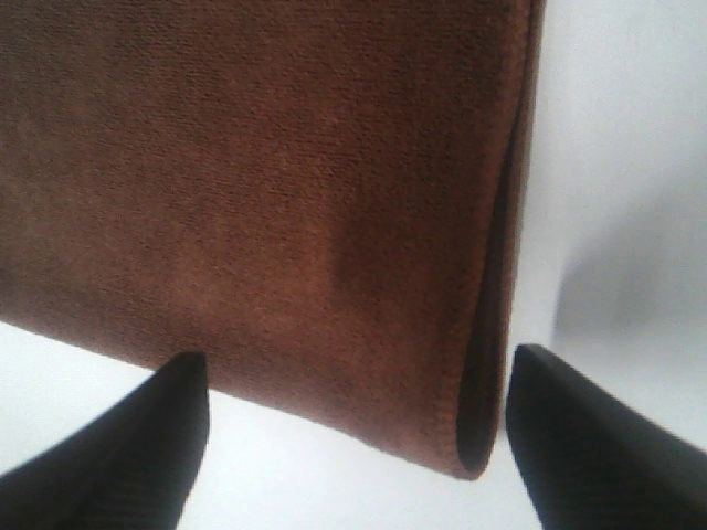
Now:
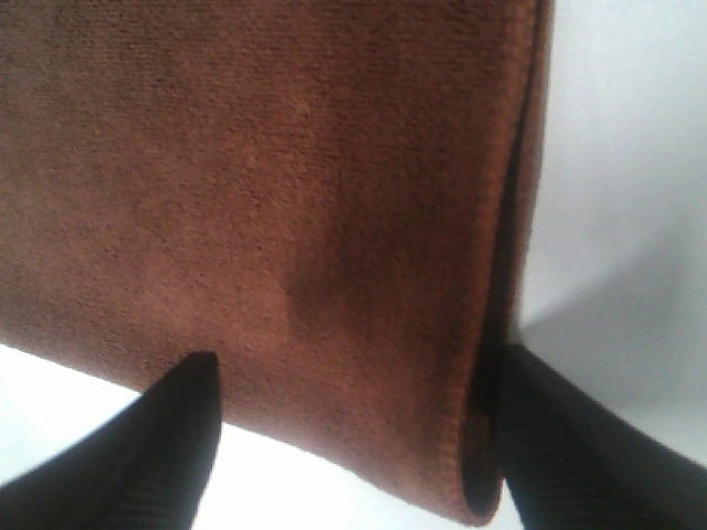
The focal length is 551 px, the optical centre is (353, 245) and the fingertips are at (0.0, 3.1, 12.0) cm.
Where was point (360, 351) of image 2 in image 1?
[368, 330]
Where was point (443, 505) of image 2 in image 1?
[438, 458]
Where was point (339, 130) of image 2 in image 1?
[362, 139]
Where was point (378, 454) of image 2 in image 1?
[381, 420]
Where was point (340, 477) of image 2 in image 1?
[346, 443]
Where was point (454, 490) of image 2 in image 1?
[449, 442]
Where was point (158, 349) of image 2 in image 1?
[182, 332]
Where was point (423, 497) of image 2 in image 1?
[421, 453]
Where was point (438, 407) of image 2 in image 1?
[436, 371]
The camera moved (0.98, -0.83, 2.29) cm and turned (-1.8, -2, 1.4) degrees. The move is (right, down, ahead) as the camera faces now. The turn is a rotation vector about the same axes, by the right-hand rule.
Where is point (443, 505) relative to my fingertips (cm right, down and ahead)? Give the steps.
Same point in image 1: (438, 458)
Lens distortion: small
Without the rotation = (438, 458) rotated by (1.8, 2, -1.4) degrees = (462, 437)
Parallax in y = 437 - 505 = -68 px
Pixels from centre = 437 - 245 = 192 px
Depth = (focal length * move down - pixels from centre * move ahead) / parallax = (551 * (-0.83) - 192 * 2.29) / (-68) = (-457.33 - 439.68) / (-68) = -897.01 / (-68) = 13.2 cm
Right of the camera = (x - centre x) * depth / focal length = (443 - 353) * 13.2 / 551 = 2.2 cm
Down from the camera = (y - centre y) * depth / focal length = (505 - 245) * 13.2 / 551 = 6.2 cm
Offset = (right, down, depth) - fingertips = (2.2, 6.2, 13.2) - (0.0, 3.1, 12.0) = (2.2, 3.1, 1.2) cm
Would the fingertips close on that exact spot? no
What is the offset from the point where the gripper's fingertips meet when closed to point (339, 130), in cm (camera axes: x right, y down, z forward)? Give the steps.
Same point in image 1: (362, 139)
Lens distortion: small
Without the rotation = (362, 139) rotated by (1.8, 2, -1.4) degrees = (379, 120)
Parallax in x = 379 - 339 = 40 px
Pixels from centre = 379 - 353 = 26 px
Depth = (focal length * move right - pixels from centre * move ahead) / parallax = (551 * 0.98 - 26 * 2.29) / 40 = (539.98 - 59.54) / 40 = 480.44 / 40 = 12.0 cm
Right of the camera = (x - centre x) * depth / focal length = (339 - 353) * 12.0 / 551 = -0.3 cm
Down from the camera = (y - centre y) * depth / focal length = (130 - 245) * 12.0 / 551 = -2.5 cm
Offset = (right, down, depth) - fingertips = (-0.3, -2.5, 12.0) - (0.0, 3.1, 12.0) = (-0.3, -5.6, 0.0) cm
Would the fingertips close on that exact spot? no
